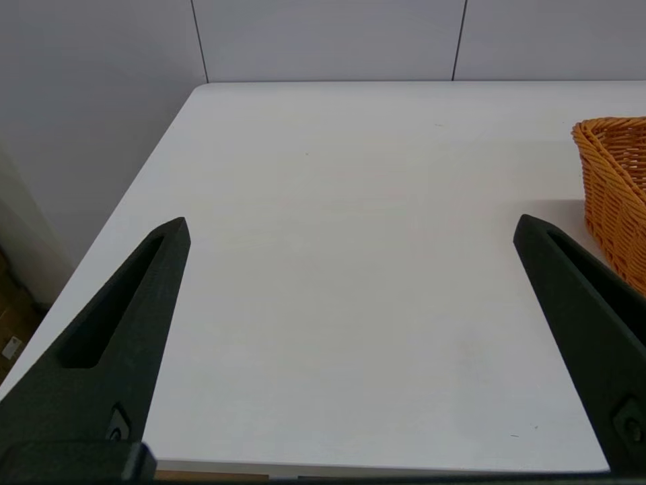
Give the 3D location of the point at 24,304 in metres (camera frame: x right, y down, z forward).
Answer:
(-0.805, 0.169, 1.167)

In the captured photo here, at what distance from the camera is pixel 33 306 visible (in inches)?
47.46

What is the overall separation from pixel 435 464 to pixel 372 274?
6.56 inches

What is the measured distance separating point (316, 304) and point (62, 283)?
3.418ft

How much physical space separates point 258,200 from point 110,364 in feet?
1.329

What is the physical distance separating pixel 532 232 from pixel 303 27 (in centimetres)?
63.6

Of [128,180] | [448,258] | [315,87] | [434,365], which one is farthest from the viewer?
[128,180]

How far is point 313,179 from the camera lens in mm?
500

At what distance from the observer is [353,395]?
0.989 ft

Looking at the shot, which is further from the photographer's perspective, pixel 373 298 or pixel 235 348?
pixel 373 298

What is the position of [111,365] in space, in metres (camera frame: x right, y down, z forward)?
(-0.036, 0.021, 0.074)

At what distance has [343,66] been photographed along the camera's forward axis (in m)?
0.694

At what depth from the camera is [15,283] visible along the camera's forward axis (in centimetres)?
113.0

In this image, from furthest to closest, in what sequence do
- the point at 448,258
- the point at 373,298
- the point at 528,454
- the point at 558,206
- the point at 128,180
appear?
1. the point at 128,180
2. the point at 558,206
3. the point at 448,258
4. the point at 373,298
5. the point at 528,454

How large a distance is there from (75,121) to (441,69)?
0.631 meters

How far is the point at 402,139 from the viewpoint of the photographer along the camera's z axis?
1.867ft

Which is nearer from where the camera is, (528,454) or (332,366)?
(528,454)

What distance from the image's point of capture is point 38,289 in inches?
45.89

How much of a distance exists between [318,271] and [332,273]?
0.012m

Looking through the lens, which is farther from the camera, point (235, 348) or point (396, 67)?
point (396, 67)

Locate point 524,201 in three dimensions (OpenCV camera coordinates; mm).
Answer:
(218, -44, 467)

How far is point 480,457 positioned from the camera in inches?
10.56

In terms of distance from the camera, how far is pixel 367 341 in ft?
1.098
